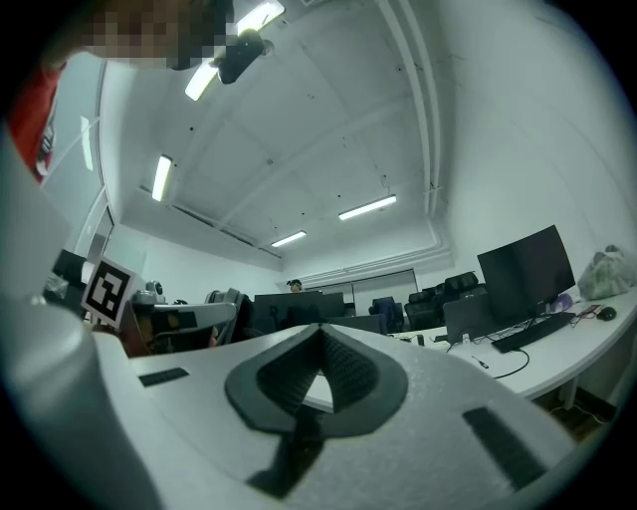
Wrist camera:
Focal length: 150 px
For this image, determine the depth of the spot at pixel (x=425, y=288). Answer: It's about 302.5 centimetres away.
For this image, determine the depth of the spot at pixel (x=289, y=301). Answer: It's about 113.3 centimetres away.
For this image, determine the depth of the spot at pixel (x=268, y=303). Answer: It's about 116.5 centimetres away.
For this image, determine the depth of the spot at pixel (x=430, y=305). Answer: It's about 205.3 centimetres away.
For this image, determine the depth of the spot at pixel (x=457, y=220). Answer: It's about 211.8 centimetres away.
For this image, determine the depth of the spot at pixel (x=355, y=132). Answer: It's about 188.5 centimetres away.
